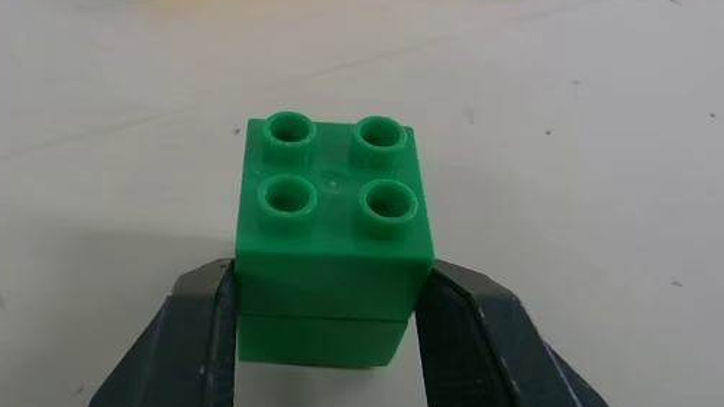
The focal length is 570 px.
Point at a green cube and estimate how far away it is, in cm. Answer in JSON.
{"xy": [332, 245], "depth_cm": 9.0}
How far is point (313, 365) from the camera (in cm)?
10.9
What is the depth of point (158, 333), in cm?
7.1
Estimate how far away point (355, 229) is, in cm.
9.2
